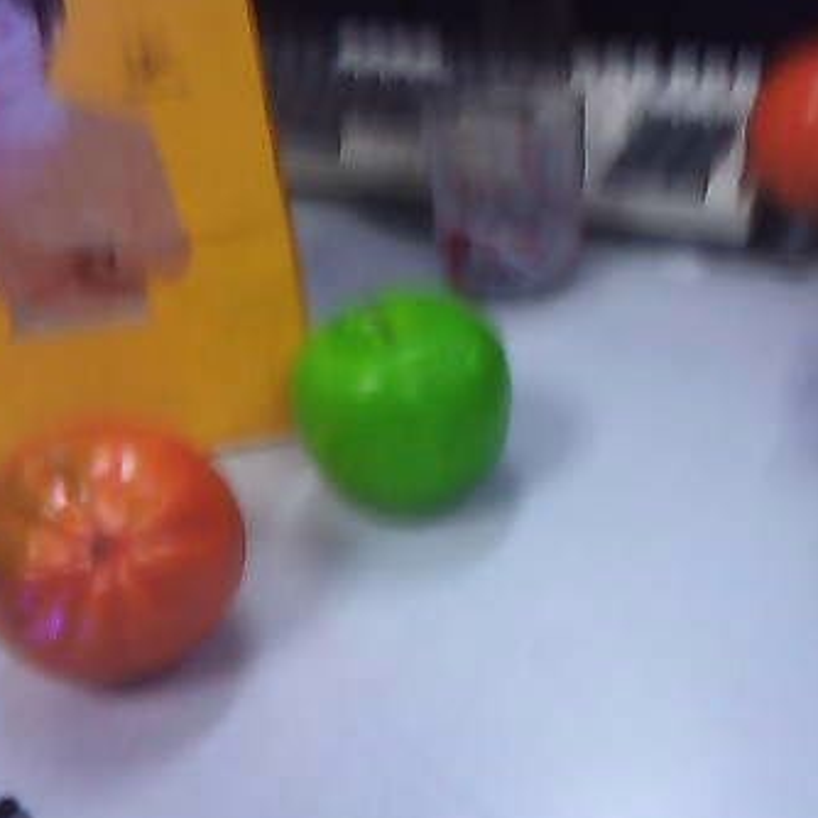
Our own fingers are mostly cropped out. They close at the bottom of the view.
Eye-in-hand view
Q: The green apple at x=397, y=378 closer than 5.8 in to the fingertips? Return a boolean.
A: False
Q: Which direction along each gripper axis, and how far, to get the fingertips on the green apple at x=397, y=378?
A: 2.1 in to the left, 4.4 in down, 10.0 in forward
